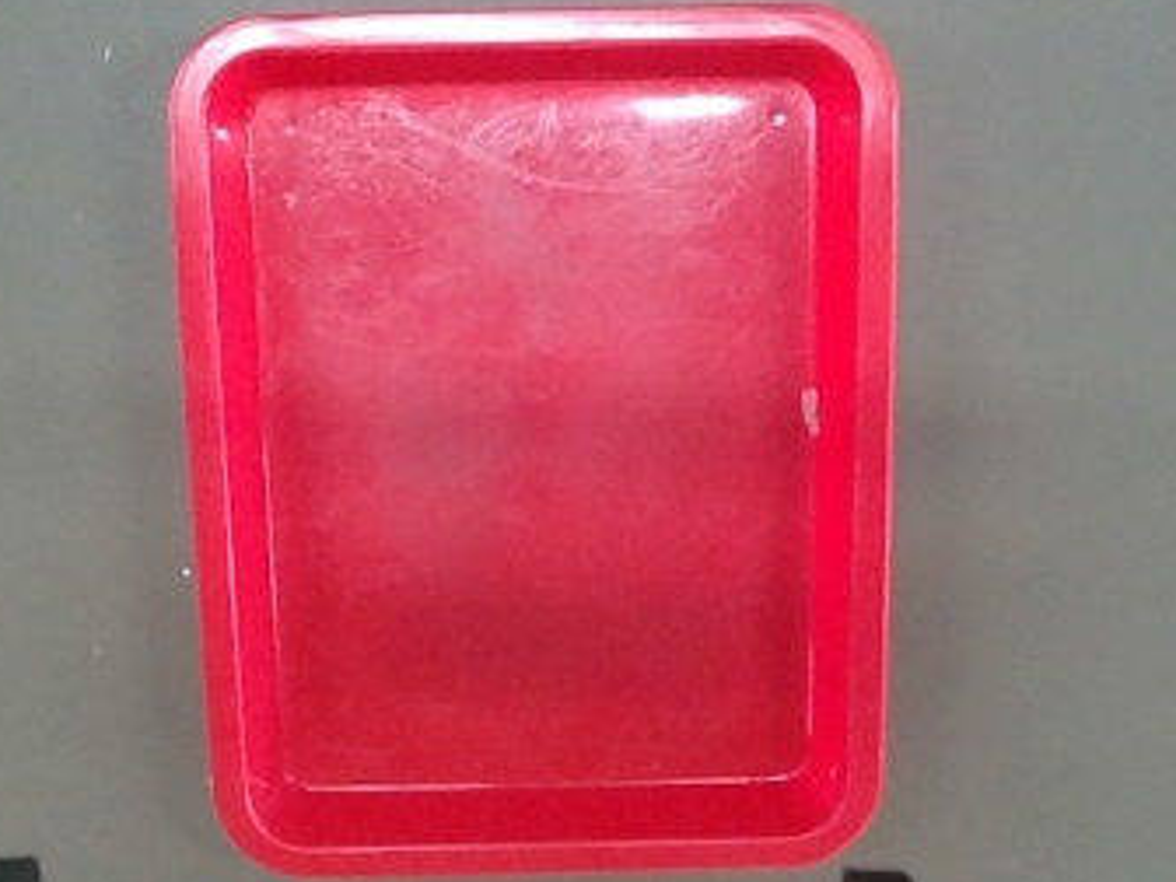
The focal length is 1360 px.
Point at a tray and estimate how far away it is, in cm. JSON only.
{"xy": [540, 278], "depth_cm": 53.1}
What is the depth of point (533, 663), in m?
0.557
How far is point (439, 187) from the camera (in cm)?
52.5
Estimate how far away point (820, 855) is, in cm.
54.5
